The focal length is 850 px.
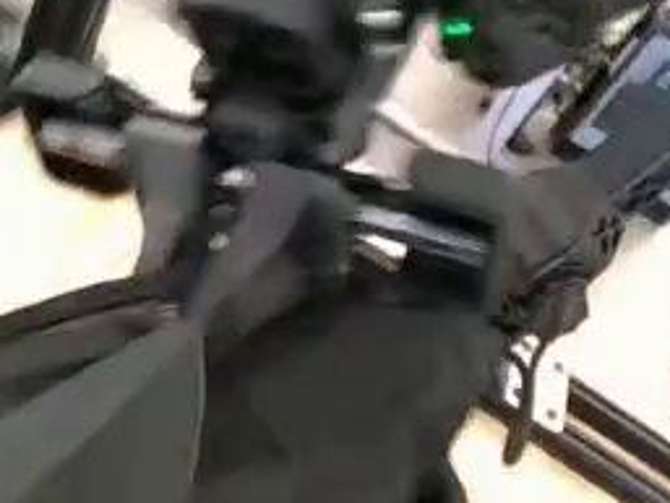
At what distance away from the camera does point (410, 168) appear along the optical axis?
28.1 cm

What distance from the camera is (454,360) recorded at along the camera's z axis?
0.305m

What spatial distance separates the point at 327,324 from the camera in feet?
0.963

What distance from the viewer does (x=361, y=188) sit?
0.936 ft

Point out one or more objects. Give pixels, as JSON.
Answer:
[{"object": "backpack", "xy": [321, 402]}]

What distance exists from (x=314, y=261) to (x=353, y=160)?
38mm

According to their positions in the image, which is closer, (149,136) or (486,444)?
(149,136)

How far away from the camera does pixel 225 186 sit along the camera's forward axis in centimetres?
28.6

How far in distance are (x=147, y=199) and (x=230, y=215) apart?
29 millimetres

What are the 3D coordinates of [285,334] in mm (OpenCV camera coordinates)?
(-16, 28, 286)

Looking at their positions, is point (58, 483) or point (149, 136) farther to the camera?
point (149, 136)

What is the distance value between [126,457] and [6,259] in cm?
47.3

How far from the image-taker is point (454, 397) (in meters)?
0.299

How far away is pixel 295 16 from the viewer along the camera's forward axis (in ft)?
0.870

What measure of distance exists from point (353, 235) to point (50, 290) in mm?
287

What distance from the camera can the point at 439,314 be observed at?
12.13 inches

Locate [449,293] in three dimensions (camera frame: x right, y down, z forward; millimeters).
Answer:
(41, 15, 300)

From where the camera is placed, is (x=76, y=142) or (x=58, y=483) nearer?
(x=58, y=483)
